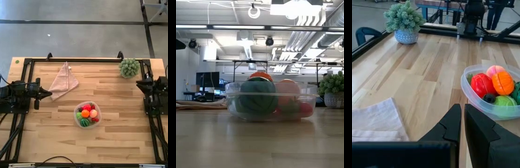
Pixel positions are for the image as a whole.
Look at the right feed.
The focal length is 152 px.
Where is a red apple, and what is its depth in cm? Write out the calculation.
Pixel: (482, 85)
Edge pixels: (472, 89), (492, 82)
Apparent size = √((492 - 472)² + (89 - 82)²) = 21 px
True size ≈ 4.6 cm
Depth = focal length × true size / apparent size = 152 × 4.6 / 21 = 33.3 cm
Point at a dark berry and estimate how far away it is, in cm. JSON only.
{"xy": [489, 98], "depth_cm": 31.6}
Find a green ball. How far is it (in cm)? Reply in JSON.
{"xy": [503, 100], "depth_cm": 30.5}
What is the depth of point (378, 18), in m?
3.710
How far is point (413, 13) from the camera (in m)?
0.550
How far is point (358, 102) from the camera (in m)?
0.331
